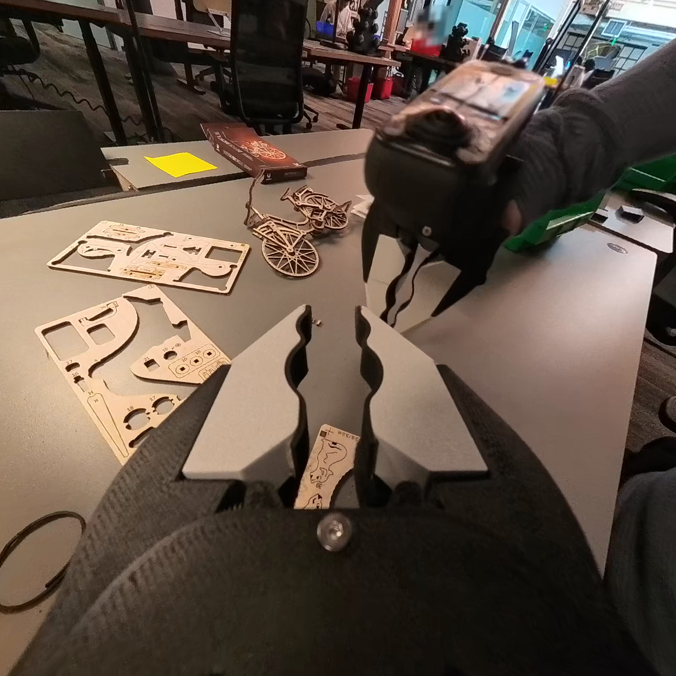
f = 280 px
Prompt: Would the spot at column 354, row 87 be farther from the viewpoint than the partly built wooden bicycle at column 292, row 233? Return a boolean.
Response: true

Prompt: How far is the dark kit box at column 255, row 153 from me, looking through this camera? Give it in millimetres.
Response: 496

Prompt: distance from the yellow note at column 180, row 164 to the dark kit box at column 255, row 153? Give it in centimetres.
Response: 12.4

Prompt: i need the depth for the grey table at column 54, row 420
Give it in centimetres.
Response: 18.1

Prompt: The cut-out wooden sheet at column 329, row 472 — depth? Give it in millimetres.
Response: 187

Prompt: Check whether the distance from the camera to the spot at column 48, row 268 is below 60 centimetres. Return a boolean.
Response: true

